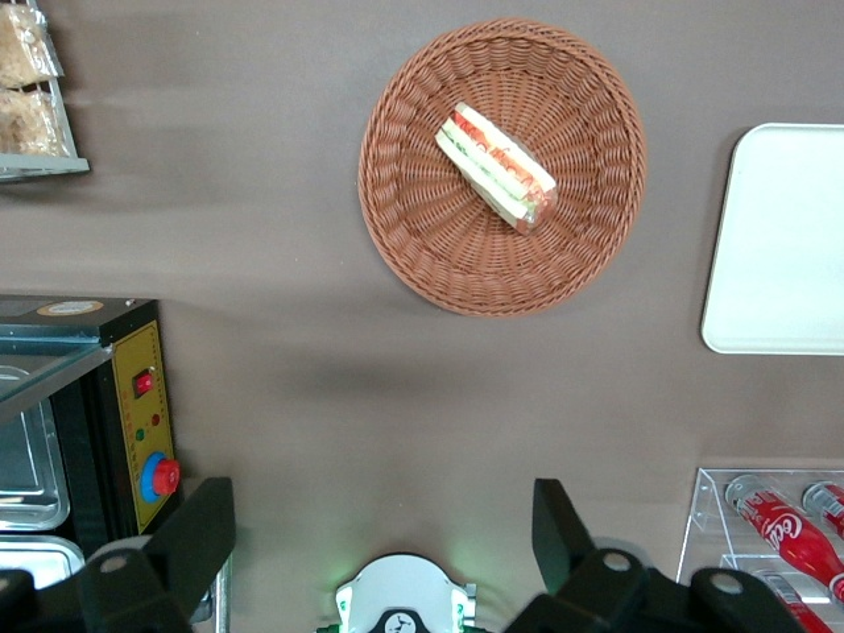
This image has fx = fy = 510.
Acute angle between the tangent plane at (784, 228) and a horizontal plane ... 0 deg
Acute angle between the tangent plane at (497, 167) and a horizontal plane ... 44 deg
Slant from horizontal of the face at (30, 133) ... 8 deg
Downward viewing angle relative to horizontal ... 74 deg
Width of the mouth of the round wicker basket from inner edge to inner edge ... 27.0cm
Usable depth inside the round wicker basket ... 4.5cm
